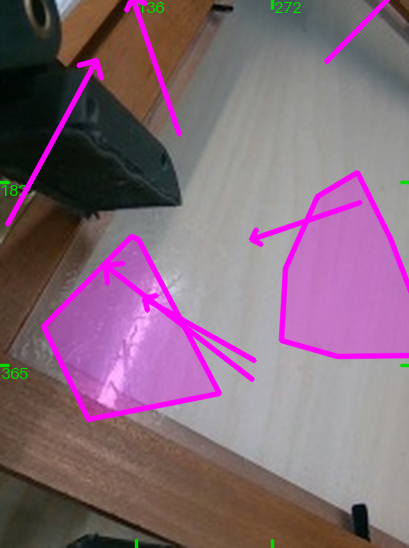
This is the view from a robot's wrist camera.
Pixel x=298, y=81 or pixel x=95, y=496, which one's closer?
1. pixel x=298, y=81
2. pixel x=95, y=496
2
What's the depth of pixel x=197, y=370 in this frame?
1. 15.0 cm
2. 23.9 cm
1
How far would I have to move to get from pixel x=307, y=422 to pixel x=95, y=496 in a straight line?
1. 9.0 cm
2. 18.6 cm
1
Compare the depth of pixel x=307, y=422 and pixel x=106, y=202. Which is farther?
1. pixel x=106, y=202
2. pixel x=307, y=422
2
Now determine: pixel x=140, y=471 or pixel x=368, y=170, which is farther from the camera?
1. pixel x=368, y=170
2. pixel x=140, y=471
1
